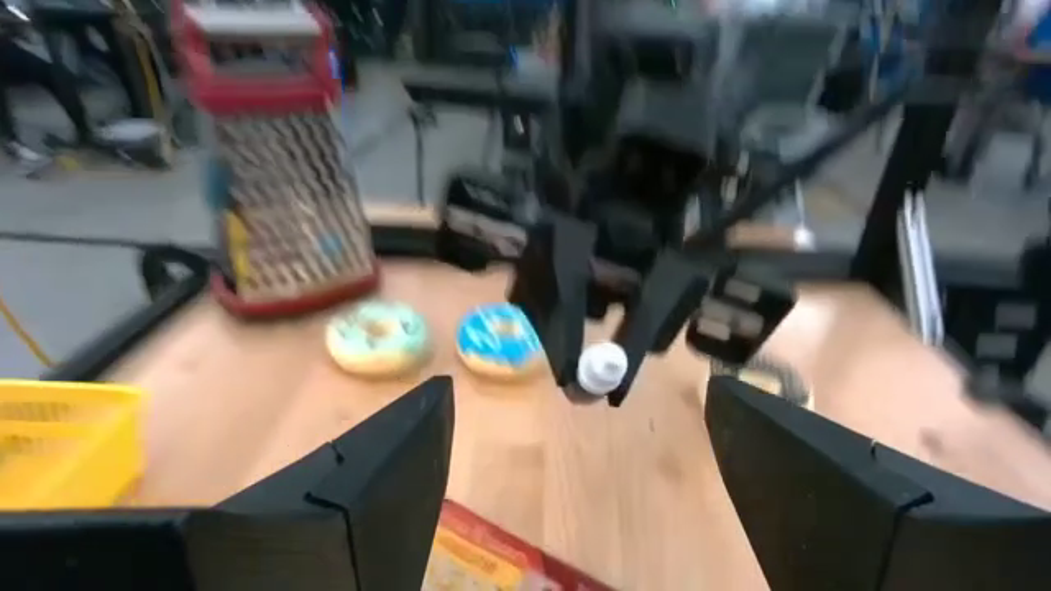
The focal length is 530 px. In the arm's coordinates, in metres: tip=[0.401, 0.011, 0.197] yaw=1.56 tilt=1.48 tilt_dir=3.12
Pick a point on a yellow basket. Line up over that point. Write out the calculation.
Yellow basket: at (71, 424)
Going straight down, the gripper lands: below the picture
Offset right in the picture ≈ -0.285 m
Offset up in the picture ≈ 0.167 m
Picture right, in the arm's axes = (cos(yaw), sin(yaw)) = (cos(1.56), sin(1.56)) = (0.011, 1.000)
Picture up, in the arm's axes = (-sin(yaw), cos(yaw)) = (-1.000, 0.011)
Move = offset right × picture right + offset up × picture up = -0.285 × (0.011, 1.000) + 0.167 × (-1.000, 0.011) = (-0.170, -0.283) m
Target = tip + move = (0.401, 0.011) + (-0.170, -0.283) = (0.231, -0.272) m
Length of the move = √((-0.170)² + (-0.283)²) = 0.330 m
Lined up already (within 0.02 m)? 0.330 ≥ 0.02, so no
